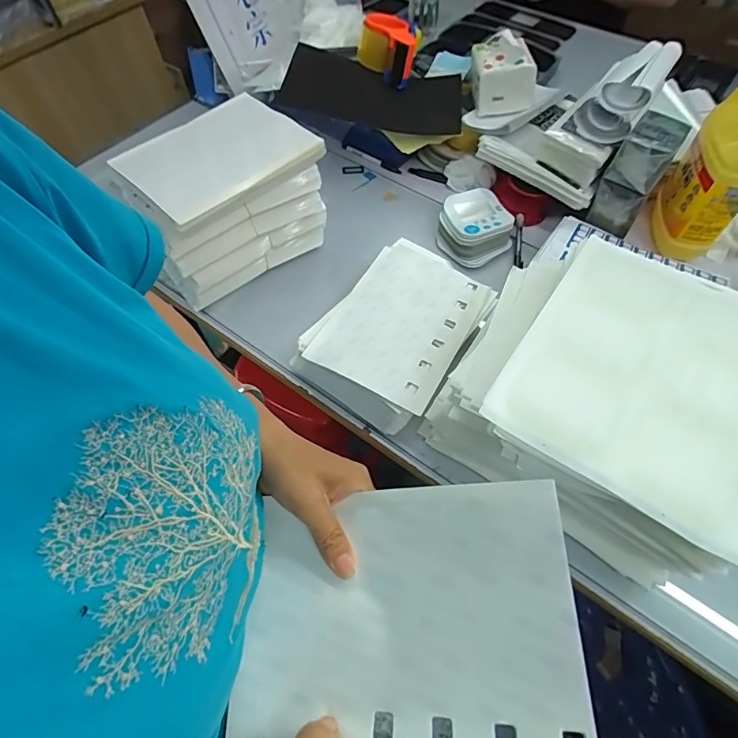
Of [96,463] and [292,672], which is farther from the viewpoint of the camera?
[292,672]

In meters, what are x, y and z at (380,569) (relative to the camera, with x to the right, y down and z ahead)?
(0.008, 0.140, 0.315)

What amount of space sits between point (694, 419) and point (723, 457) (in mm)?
37

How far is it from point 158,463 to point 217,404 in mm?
50

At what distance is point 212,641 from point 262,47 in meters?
0.978

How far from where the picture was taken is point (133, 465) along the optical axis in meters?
0.212

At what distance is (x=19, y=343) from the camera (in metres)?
0.186

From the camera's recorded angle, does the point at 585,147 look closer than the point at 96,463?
No

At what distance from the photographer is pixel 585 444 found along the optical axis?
37.6 cm

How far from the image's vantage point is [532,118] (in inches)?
27.32

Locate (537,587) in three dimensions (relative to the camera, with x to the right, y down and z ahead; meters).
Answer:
(0.104, 0.135, 0.279)

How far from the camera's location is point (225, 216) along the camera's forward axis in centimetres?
56.9

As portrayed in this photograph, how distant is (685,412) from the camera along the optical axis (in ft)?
1.300

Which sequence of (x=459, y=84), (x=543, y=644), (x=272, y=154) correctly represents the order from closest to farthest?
(x=543, y=644) < (x=272, y=154) < (x=459, y=84)

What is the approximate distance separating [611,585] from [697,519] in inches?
6.95

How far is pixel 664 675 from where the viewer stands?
1.973 feet

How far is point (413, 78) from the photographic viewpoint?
0.795 meters

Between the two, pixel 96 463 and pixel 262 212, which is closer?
pixel 96 463

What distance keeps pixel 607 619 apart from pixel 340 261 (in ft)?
2.206

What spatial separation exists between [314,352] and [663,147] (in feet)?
1.703

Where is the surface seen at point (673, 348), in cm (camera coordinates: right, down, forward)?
(28.6, -2.0, 42.4)

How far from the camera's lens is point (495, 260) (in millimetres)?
693

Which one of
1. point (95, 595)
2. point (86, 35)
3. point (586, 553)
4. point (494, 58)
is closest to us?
point (95, 595)
